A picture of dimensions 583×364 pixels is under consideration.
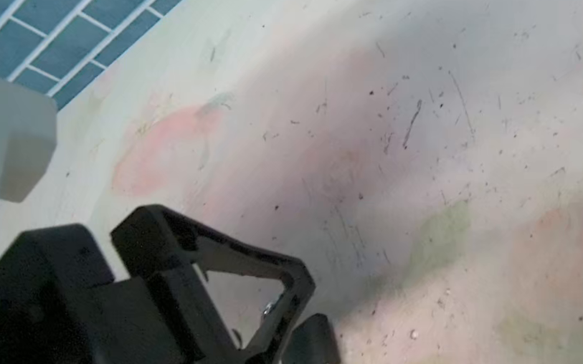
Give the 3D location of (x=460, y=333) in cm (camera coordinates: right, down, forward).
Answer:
(7.4, 6.4, 20.2)

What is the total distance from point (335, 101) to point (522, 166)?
154mm

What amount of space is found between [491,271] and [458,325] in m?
0.028

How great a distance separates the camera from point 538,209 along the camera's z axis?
193 millimetres

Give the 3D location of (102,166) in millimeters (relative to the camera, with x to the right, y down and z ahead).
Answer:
(-178, -11, 593)

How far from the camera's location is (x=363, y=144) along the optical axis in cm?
29.7

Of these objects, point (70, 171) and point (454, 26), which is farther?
point (70, 171)

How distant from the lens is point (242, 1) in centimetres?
49.5

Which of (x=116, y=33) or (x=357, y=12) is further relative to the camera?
(x=116, y=33)

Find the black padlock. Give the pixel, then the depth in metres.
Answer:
(311, 355), 0.253 metres

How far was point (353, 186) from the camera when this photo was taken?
291 millimetres

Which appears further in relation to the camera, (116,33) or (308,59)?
(116,33)

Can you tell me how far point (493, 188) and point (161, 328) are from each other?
14.9 centimetres

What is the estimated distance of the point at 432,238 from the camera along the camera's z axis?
233mm

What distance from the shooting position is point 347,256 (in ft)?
0.901

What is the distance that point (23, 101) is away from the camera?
0.204m

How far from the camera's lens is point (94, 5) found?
2.215ft

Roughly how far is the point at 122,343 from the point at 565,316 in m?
0.149
